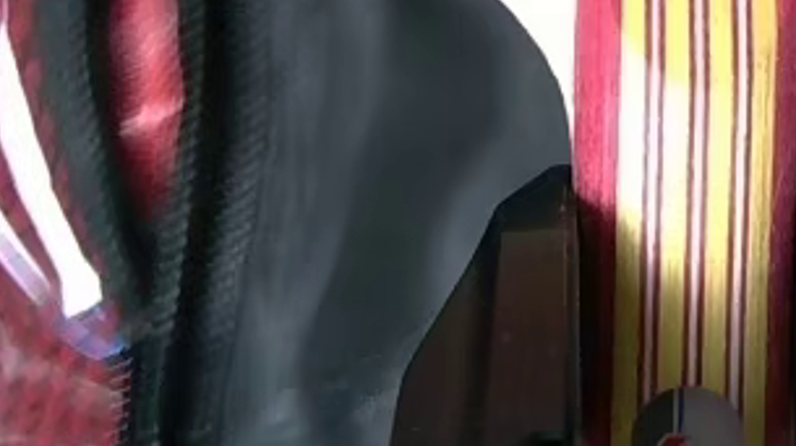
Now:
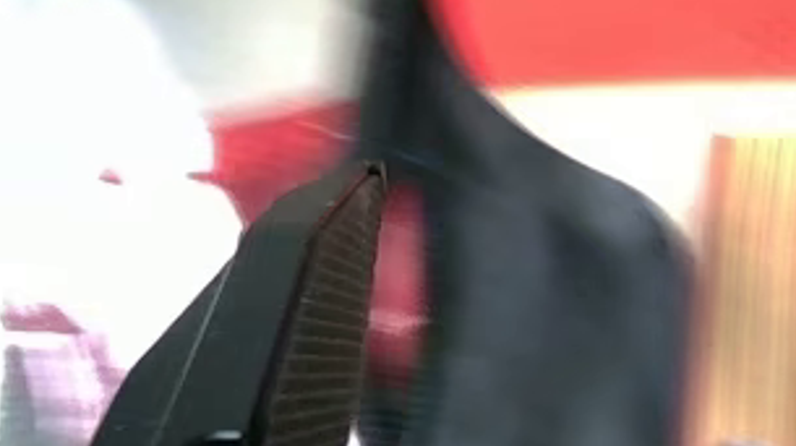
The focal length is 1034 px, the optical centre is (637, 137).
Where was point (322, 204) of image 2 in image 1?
on the gripper
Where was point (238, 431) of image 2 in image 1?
on the gripper
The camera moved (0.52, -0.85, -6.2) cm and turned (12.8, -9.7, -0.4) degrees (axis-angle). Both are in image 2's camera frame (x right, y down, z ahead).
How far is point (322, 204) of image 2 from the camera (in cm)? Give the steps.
In image 1: it moves with the camera, so can't triangulate
Depth by eye ≈ 11.0 cm
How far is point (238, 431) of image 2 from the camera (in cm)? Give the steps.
In image 1: it moves with the camera, so can't triangulate
Depth by eye ≈ 7.9 cm
